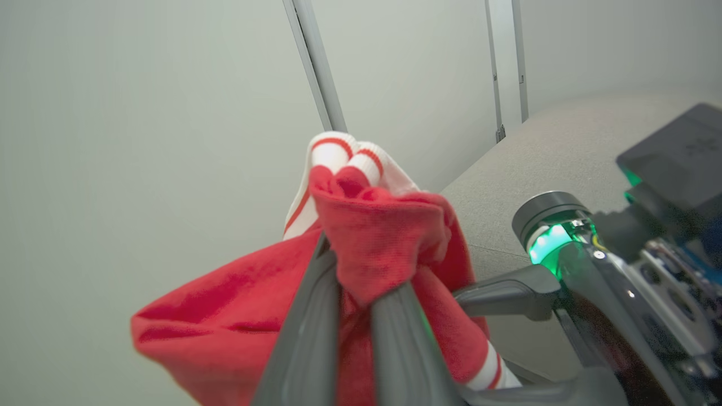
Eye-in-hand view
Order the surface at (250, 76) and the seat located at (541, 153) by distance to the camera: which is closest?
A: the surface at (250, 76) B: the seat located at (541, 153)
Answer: A: the surface at (250, 76)
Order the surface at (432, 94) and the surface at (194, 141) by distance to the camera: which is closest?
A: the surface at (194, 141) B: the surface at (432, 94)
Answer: A: the surface at (194, 141)
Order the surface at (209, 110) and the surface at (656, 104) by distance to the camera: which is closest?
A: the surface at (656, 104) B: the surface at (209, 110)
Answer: B: the surface at (209, 110)
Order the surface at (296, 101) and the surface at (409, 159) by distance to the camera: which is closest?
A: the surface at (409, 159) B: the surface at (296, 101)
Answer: B: the surface at (296, 101)
